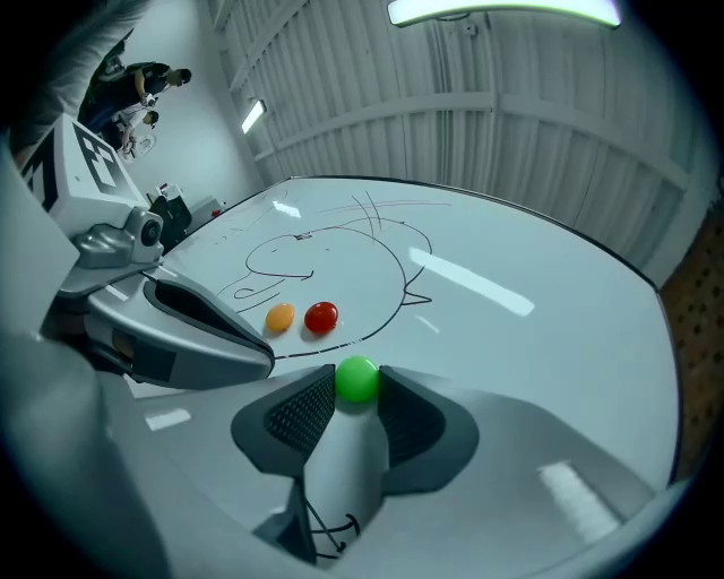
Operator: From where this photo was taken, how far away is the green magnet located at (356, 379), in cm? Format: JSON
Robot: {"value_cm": 10.1}
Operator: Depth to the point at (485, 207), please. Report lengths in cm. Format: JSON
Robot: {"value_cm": 23.9}
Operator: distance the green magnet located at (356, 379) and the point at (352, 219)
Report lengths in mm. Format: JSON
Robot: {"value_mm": 229}
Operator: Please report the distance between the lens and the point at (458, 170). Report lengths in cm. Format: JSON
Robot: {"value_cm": 110.1}
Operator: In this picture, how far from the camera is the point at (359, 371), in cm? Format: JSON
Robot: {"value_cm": 10.3}
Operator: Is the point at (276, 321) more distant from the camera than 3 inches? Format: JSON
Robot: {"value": true}
